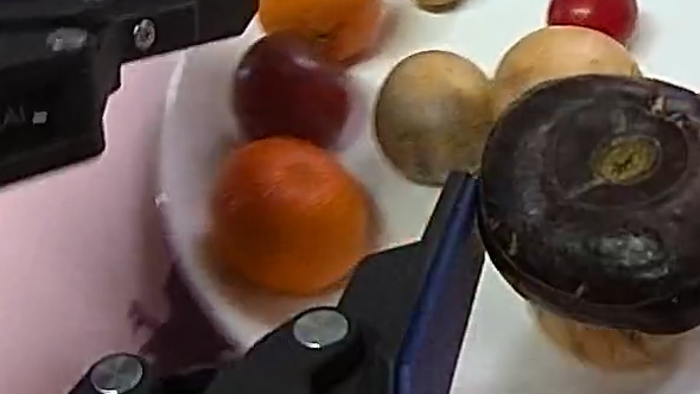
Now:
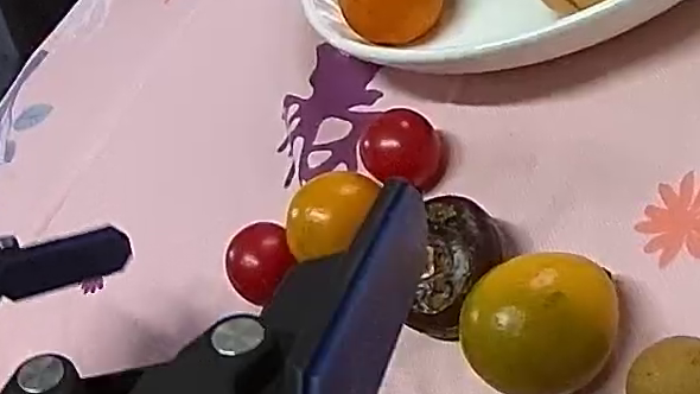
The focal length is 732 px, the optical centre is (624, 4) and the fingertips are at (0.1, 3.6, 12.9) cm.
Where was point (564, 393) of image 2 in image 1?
out of view
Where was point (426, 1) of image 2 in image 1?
[344, 239]
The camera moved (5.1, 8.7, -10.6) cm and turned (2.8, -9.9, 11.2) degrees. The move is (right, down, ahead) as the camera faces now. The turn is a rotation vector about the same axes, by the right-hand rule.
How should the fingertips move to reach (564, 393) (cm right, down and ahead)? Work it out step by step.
Same point in image 1: out of view, so can't triangulate
Estimated depth ≈ 16.3 cm
Right of the camera ≈ -1.5 cm
Down from the camera ≈ 9.7 cm
From the fingertips = (right, down, depth) − fingertips = (-1.5, 9.7, 16.3) − (0.1, 3.6, 12.9) = (-1.6, 6.1, 3.4) cm
Between the fingers? no
